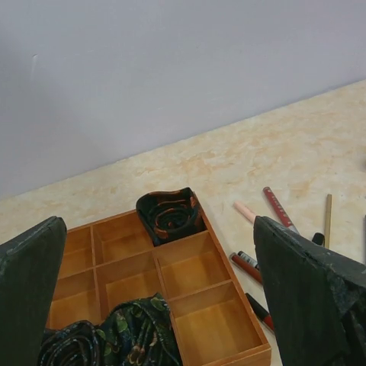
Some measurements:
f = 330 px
Tell the distance of the fingers tips to the dark rolled fabric at [170, 214].
360 mm

Tell the distance of the fingers tips to the dark floral fabric at [123, 336].
246 mm

